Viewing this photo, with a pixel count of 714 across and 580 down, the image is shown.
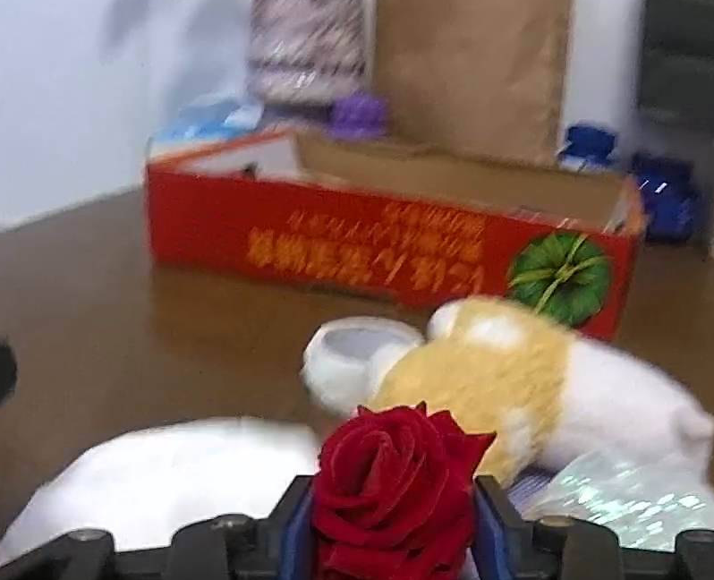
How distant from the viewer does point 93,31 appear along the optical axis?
0.909 metres

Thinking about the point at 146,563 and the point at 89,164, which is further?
the point at 89,164

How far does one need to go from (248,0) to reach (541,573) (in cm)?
84.2

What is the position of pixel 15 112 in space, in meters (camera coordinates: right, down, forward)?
(-0.595, -0.315, 1.024)

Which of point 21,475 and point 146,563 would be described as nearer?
point 146,563

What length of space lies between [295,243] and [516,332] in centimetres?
21.1

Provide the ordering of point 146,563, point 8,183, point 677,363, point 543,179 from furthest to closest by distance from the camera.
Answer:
point 8,183 > point 543,179 > point 677,363 > point 146,563

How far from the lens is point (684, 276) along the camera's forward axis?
0.522 meters

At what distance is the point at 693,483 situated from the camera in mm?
159

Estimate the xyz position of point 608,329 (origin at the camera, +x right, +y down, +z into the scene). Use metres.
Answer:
(0.145, 0.022, 0.366)

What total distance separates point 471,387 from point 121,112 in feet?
2.868

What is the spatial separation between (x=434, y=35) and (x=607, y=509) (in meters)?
0.598

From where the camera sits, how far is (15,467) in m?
0.234

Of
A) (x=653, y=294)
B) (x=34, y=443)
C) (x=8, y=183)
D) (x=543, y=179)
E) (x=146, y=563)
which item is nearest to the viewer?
(x=146, y=563)

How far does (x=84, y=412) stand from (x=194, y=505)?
4.82 inches

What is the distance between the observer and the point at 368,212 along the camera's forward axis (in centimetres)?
39.4

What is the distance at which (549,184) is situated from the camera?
56.6 cm

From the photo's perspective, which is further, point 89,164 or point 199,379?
point 89,164

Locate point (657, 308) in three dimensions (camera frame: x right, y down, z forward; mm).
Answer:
(213, 11, 441)

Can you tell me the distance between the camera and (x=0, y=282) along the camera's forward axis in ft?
1.393

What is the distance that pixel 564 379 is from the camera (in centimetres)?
22.9

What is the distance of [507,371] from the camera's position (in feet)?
0.729

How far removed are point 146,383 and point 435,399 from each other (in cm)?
16.1
